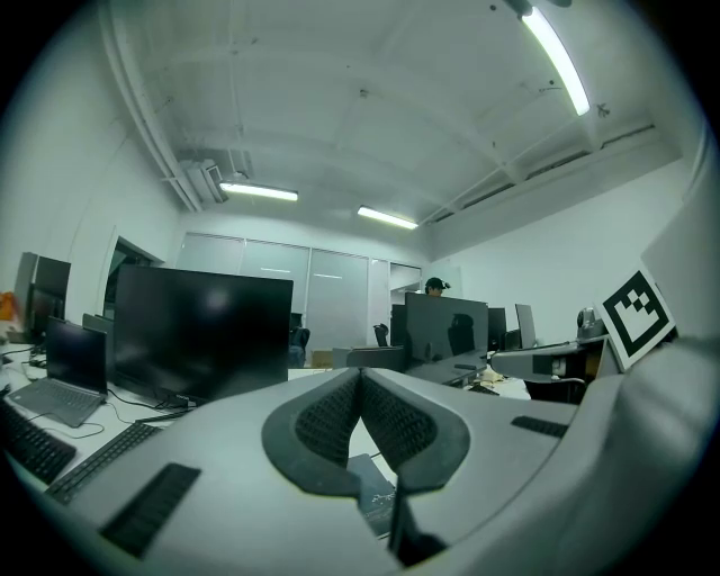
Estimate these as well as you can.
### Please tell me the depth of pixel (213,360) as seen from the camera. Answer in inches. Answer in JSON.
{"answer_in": 13.6}

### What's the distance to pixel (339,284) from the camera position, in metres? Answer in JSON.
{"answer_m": 3.385}

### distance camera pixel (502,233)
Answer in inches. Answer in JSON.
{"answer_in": 106.3}

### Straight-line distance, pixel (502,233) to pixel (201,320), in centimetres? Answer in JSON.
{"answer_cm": 410.8}

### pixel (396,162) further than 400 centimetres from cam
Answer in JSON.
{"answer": false}

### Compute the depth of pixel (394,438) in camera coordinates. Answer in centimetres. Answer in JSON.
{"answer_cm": 7.1}

